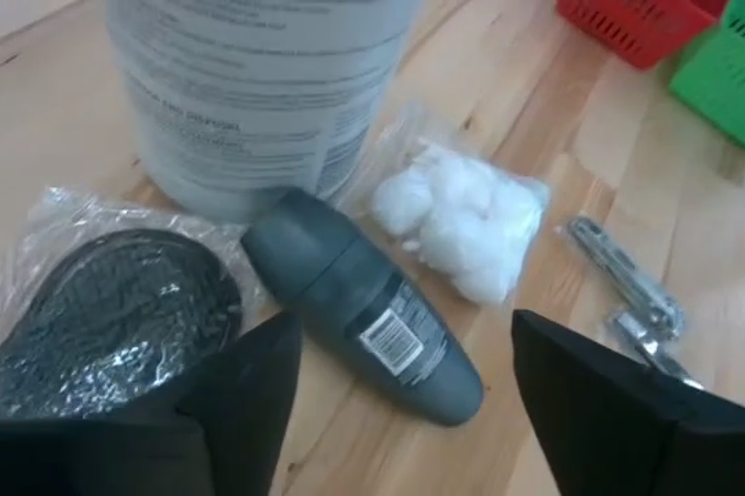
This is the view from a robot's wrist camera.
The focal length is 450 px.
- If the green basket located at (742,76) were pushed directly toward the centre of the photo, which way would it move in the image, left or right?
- left
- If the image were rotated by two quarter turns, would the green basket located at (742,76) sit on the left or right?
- left
